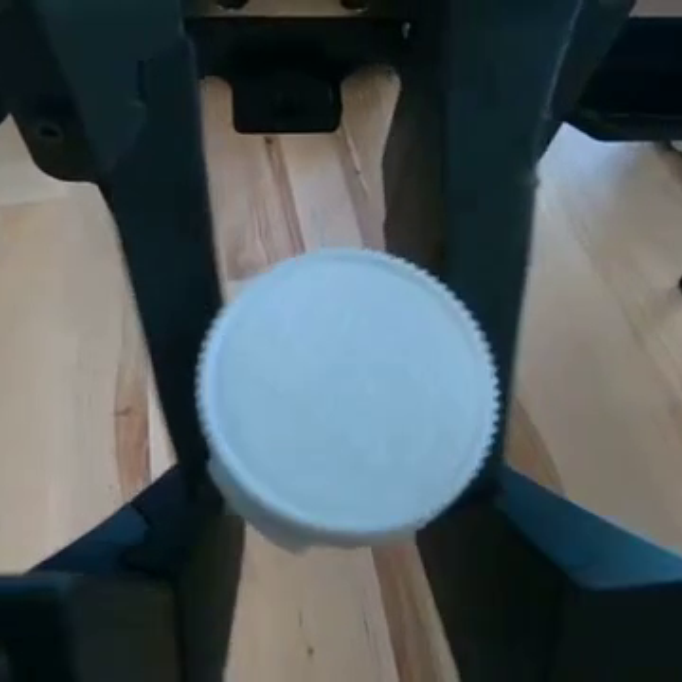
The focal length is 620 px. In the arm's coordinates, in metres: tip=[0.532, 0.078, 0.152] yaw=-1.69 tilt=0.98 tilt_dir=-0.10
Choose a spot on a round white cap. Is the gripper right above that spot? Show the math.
Round white cap: pixel (349, 394)
Where the gripper would land: (315, 625)
Offset right in the image ≈ -0.003 m
Offset up in the image ≈ -0.017 m (as if seen from straight overhead; perspective puts the point's pixel above the landing spot)
Image right, in the arm's axes = (cos(yaw), sin(yaw)) = (cos(-1.69), sin(-1.69)) = (-0.119, -0.993)
Image up, in the arm's axes = (-sin(yaw), cos(yaw)) = (0.993, -0.119)
Move = offset right × image right + offset up × image up = -0.003 × (-0.119, -0.993) + (-0.017) × (0.993, -0.119) = (-0.017, 0.005) m
Target = tip + move = (0.532, 0.078) + (-0.017, 0.005) = (0.515, 0.083) m
Length of the move = √((-0.017)² + 0.005²) = 0.018 m
Lined up (within 0.02 m)? 0.018 < 0.02, so yes
